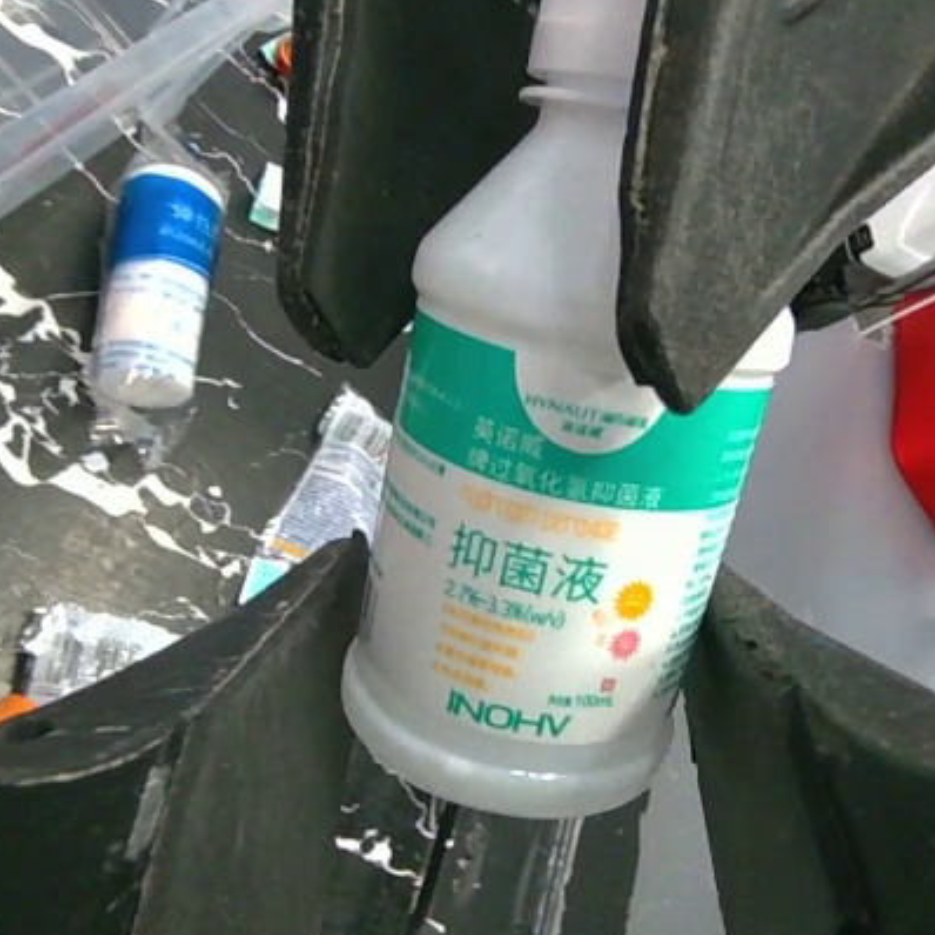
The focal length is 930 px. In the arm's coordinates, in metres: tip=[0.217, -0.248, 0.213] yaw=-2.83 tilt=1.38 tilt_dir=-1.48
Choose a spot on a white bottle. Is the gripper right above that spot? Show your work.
White bottle: pixel (555, 520)
Where the gripper would land: (37, 688)
Offset right in the picture ~ -0.036 m, after correcting for the viewing angle (in raw pixels, the point is right of the landing spot)
Offset up in the picture ~ -0.010 m, after correcting for the viewing angle (in raw pixels, the point is above the landing spot)
Picture right, in the arm's axes = (cos(yaw), sin(yaw)) = (cos(-2.83), sin(-2.83)) = (-0.952, -0.307)
Picture up, in the arm's axes = (-sin(yaw), cos(yaw)) = (0.307, -0.952)
Move = offset right * picture right + offset up * picture up = -0.036 * (-0.952, -0.307) + (-0.010) * (0.307, -0.952) = (0.031, 0.021) m
Goal = tip + move = (0.217, -0.248) + (0.031, 0.021) = (0.248, -0.227) m
Length of the move = sqrt(0.031**2 + 0.021**2) = 0.037 m
Lined up (within 0.02 m)? 0.037 >= 0.02, so no
